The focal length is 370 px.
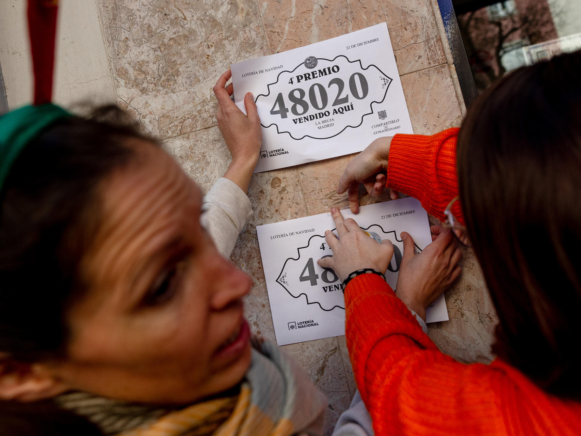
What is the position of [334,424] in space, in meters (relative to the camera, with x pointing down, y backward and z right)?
(0.47, -0.85, 0.10)

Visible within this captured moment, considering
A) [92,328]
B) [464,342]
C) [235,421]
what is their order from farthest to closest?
1. [464,342]
2. [235,421]
3. [92,328]

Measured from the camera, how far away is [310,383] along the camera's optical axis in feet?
1.94

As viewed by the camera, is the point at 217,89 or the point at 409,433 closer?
the point at 409,433

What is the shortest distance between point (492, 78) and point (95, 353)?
1.30 metres

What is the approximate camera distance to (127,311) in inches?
14.5

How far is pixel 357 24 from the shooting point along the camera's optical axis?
0.88 m

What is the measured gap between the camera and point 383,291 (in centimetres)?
72

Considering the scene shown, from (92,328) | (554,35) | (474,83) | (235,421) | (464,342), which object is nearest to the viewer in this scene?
(92,328)

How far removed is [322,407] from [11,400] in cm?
41

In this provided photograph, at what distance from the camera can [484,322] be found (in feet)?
2.64

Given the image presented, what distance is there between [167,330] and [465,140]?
433 millimetres

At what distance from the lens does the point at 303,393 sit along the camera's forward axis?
0.54 m

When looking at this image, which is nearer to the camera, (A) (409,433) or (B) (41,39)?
(B) (41,39)

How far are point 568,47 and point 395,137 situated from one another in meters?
0.89

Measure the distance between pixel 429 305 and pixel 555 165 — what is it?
49 cm

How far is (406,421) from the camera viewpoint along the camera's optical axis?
51 centimetres

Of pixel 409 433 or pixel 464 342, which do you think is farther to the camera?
pixel 464 342

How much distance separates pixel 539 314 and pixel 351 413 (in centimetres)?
38

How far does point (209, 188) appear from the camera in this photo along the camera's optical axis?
936mm

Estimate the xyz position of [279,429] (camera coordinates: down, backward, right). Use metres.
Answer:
(0.28, -0.49, -0.01)

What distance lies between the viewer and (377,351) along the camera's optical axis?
610 millimetres

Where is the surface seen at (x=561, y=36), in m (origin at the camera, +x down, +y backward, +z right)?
(-0.60, -1.19, 0.89)
